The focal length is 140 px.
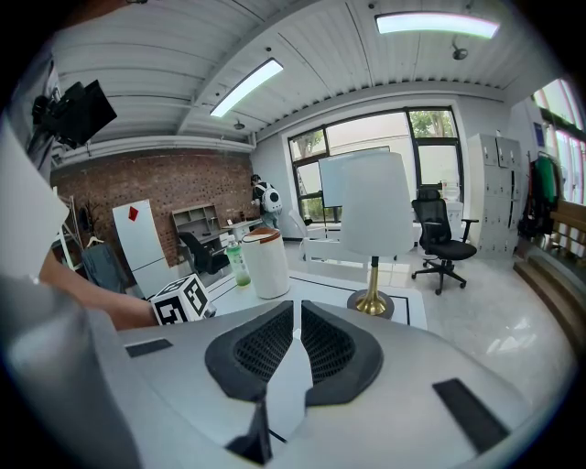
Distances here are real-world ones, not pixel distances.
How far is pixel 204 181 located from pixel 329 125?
2.955 meters

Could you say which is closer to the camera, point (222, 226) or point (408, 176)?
point (408, 176)

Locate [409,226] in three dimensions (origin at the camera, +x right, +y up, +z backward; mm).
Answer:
(207, 13, -203)

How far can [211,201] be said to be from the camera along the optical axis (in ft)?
8.978

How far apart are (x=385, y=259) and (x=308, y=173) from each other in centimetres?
252.7

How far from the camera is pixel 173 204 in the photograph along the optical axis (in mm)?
2074

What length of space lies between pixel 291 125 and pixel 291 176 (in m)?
1.190

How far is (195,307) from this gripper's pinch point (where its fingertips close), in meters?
0.177

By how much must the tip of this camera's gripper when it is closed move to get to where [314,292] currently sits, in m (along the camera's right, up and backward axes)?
(0.083, -0.158, -0.367)

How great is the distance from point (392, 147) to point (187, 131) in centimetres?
412.4

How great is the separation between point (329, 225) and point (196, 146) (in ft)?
10.824

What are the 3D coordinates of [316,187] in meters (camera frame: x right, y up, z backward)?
(0.553, 1.138, -3.232)

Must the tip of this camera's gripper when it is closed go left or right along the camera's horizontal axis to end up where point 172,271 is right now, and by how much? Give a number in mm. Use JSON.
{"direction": "left", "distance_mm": 2258}

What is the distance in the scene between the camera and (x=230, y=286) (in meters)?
0.568

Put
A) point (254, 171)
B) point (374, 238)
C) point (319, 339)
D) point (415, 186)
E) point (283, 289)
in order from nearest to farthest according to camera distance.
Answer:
point (319, 339)
point (374, 238)
point (283, 289)
point (415, 186)
point (254, 171)

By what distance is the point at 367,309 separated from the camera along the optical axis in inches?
12.56

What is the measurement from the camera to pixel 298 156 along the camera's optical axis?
3.130 m

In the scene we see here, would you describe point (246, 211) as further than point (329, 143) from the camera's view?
Yes

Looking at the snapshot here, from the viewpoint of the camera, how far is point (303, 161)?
3.096 meters

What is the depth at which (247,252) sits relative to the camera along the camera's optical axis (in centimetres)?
42.5

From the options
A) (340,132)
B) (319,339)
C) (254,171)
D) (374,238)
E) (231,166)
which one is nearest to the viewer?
(319,339)

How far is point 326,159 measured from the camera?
7.250 feet

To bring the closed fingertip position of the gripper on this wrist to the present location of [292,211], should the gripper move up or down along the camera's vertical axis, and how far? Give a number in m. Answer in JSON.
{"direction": "up", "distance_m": 0.330}

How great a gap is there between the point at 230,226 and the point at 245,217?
681mm

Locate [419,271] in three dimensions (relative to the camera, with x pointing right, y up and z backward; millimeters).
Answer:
(1611, -479, -1368)

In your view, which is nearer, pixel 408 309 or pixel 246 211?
pixel 408 309

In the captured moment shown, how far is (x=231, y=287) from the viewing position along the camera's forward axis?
1.848 feet
